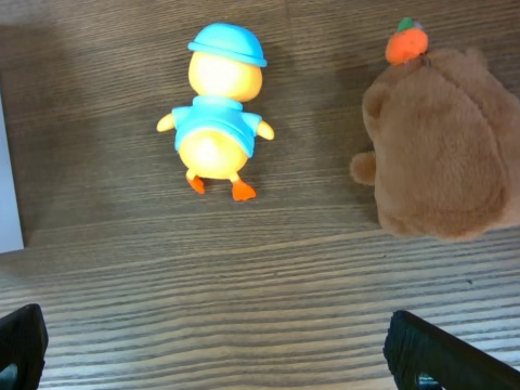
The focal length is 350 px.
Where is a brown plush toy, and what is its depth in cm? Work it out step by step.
Pixel: (457, 168)
Edges: (420, 234), (488, 71)
Span in pixels = √((488 − 420)² + (234 − 71)²) = 177 px
Physical span ≈ 9.3 cm
Depth = focal length × physical span ÷ span in pixels = 350 × 9.3 ÷ 177 = 18.4 cm
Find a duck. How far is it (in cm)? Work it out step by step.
Pixel: (219, 129)
Edges: (196, 191), (246, 30)
Span in pixels = √((246 − 196)² + (191 − 30)²) = 169 px
Physical span ≈ 11.3 cm
Depth = focal length × physical span ÷ span in pixels = 350 × 11.3 ÷ 169 = 23.4 cm
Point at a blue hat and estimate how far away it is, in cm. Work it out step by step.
Pixel: (223, 39)
Edges: (198, 34), (262, 49)
Span in pixels = √((262 − 198)² + (49 − 34)²) = 66 px
Physical span ≈ 4.3 cm
Depth = focal length × physical span ÷ span in pixels = 350 × 4.3 ÷ 66 = 22.8 cm
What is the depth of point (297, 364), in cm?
25.6
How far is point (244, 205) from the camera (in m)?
0.26
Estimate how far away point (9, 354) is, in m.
0.08
